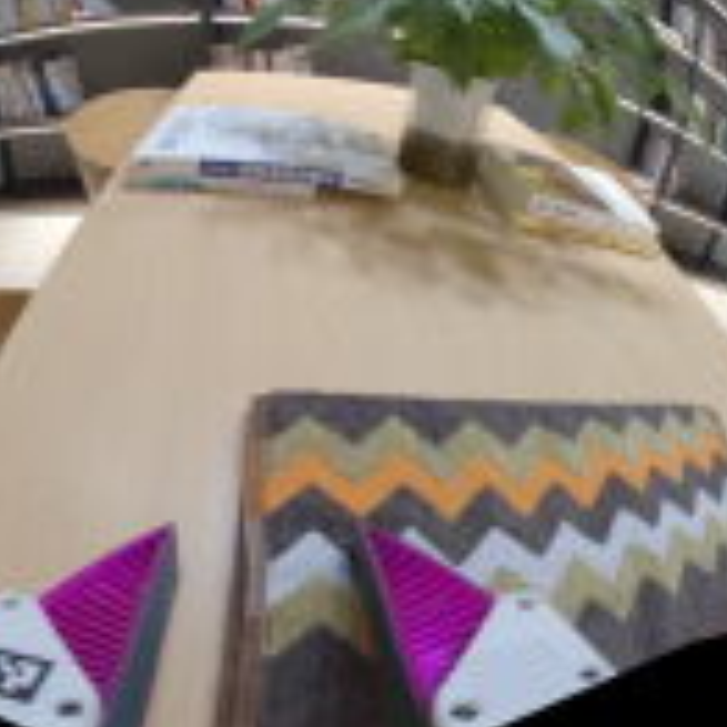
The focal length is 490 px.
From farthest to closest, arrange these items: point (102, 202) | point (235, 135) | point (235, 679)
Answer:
point (235, 135) > point (102, 202) > point (235, 679)

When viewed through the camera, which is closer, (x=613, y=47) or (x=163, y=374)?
(x=163, y=374)

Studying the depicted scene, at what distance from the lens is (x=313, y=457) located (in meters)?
0.223

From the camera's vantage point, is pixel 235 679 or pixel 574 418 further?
pixel 574 418

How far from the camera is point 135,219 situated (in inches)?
14.67

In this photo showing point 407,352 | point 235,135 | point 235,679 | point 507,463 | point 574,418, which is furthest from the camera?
point 235,135

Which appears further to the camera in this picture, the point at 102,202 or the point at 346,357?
the point at 102,202

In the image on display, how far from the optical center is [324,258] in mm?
370

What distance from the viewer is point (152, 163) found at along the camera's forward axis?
15.63 inches

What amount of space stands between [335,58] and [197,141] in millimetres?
1643

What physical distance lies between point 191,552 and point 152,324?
15.5 cm

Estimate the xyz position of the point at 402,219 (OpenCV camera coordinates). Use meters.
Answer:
(0.040, -0.133, 0.441)

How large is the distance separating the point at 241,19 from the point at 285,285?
1544 millimetres

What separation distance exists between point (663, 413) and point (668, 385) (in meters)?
0.072

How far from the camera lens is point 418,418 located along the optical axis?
0.251 meters

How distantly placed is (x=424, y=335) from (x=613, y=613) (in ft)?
0.699

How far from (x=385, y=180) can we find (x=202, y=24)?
142.8cm

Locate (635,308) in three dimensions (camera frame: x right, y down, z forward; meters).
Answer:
(0.273, -0.050, 0.421)

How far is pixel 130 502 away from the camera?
200 mm

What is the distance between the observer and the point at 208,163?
1.330ft

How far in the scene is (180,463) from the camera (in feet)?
0.724

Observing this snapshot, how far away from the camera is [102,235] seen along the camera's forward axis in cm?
34.8

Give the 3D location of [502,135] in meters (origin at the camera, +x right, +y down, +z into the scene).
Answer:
(0.266, -0.395, 0.778)
